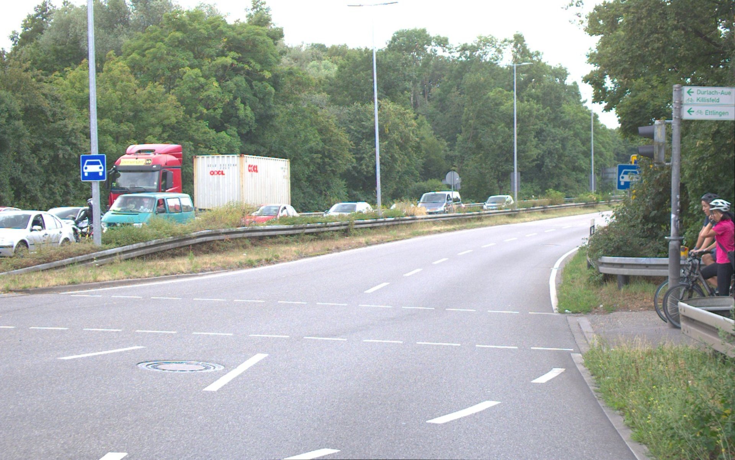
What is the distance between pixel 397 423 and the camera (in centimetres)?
989

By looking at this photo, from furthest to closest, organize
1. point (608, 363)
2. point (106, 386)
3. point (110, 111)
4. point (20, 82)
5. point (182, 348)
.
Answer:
1. point (110, 111)
2. point (20, 82)
3. point (182, 348)
4. point (608, 363)
5. point (106, 386)

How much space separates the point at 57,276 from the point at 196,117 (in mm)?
55434

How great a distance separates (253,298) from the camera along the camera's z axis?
2228 centimetres

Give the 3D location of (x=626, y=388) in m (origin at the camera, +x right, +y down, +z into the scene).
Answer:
(2.21, 1.37, 11.10)

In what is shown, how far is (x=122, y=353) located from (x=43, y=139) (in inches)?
2017

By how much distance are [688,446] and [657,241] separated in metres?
17.0

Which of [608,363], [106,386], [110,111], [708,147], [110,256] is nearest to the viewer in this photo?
[106,386]

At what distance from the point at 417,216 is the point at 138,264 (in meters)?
32.7

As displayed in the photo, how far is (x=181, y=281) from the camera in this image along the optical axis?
25.9 m

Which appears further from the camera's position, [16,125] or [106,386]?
[16,125]

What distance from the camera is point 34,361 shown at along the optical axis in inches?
511

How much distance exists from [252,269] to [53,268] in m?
5.23

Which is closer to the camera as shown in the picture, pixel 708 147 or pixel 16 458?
pixel 16 458

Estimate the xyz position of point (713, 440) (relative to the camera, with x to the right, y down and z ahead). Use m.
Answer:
(2.12, 1.30, 7.97)

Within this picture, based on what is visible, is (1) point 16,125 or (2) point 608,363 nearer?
(2) point 608,363

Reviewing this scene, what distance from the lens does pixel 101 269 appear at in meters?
27.8

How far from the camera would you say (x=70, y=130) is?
211 ft

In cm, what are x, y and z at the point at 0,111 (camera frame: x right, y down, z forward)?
(-1613, -501, 5808)

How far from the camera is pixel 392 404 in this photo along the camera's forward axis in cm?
1083

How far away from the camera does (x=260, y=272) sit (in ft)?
96.4

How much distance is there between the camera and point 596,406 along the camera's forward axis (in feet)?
36.3

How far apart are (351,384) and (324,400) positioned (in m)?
0.98
